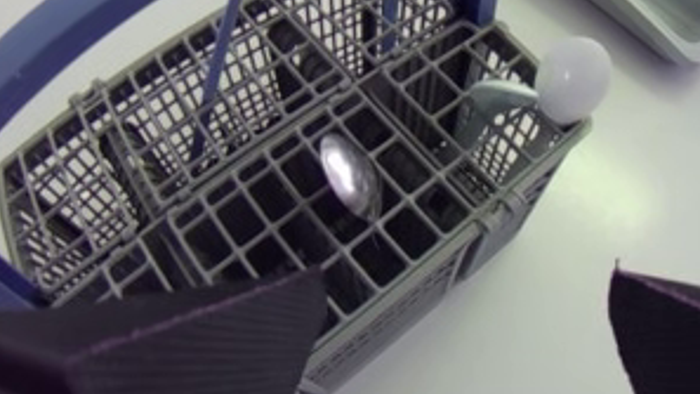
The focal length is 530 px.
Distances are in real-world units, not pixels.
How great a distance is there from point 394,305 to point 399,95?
0.265ft

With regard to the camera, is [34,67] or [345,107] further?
[345,107]

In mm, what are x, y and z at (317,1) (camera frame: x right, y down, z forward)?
(-18, -92, 244)

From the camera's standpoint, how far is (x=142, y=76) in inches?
8.61

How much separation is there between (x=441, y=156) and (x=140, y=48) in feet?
0.937

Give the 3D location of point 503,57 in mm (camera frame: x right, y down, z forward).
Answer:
(65, -60, 216)

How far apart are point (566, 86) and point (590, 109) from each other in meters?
0.016

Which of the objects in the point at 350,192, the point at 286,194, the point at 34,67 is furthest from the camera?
the point at 286,194

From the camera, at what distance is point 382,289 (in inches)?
6.79

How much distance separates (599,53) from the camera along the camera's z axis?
0.168 meters

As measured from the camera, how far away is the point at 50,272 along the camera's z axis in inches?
7.33

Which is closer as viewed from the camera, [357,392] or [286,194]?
[286,194]

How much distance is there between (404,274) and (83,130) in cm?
14.8

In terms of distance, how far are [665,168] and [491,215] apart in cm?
20.7

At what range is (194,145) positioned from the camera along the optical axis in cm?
20.2

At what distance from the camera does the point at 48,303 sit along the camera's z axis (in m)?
0.175

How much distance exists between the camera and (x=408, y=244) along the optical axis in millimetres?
187

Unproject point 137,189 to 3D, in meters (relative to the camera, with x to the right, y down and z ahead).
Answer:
(-0.084, -0.001, 0.198)

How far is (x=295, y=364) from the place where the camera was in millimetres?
97

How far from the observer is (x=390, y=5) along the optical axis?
0.736ft

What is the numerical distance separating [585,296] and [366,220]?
17.1cm

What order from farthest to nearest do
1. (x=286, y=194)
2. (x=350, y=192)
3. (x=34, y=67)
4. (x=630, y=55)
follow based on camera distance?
1. (x=630, y=55)
2. (x=286, y=194)
3. (x=350, y=192)
4. (x=34, y=67)

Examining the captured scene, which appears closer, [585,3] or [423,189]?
[423,189]
